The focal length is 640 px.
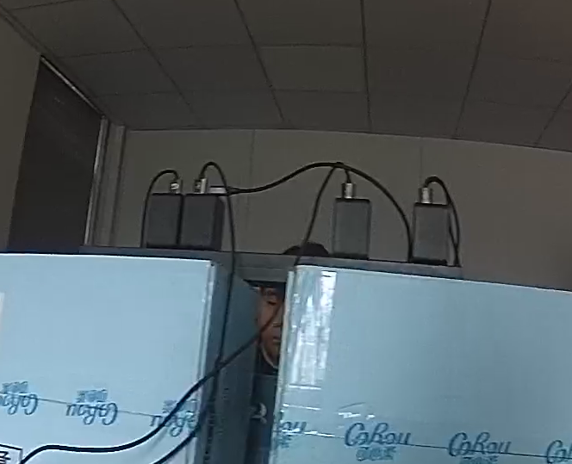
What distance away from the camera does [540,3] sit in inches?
98.96

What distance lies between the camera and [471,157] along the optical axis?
407.7 cm

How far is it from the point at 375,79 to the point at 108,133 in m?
1.900

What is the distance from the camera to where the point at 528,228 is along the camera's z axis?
3905 mm

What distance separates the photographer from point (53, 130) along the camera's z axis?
11.654 ft

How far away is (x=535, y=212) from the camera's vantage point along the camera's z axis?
392.6cm

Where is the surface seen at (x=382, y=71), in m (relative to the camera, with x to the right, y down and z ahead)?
(0.530, -0.863, 3.359)

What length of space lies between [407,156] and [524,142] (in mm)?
789

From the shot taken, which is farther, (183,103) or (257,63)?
(183,103)

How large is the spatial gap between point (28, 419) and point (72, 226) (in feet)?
11.444

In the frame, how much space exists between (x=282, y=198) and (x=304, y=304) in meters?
3.697

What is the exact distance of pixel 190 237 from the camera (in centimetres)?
65.0

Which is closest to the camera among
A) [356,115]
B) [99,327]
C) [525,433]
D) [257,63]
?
[525,433]

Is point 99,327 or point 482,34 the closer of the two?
point 99,327

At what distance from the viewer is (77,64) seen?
11.428ft

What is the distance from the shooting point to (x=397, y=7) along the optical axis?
274.5 centimetres

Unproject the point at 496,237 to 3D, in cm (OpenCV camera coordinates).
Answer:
(132.7, -0.2, 391.9)

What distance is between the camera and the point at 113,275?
1.748ft

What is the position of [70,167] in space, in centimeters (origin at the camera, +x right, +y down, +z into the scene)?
(-129.9, -41.9, 378.9)

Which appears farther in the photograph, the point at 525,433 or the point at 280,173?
the point at 280,173

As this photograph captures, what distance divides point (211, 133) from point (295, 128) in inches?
22.94

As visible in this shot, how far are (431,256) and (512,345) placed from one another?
14.5cm

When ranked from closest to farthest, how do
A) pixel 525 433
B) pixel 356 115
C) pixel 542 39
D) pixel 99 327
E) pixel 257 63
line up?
pixel 525 433, pixel 99 327, pixel 542 39, pixel 257 63, pixel 356 115
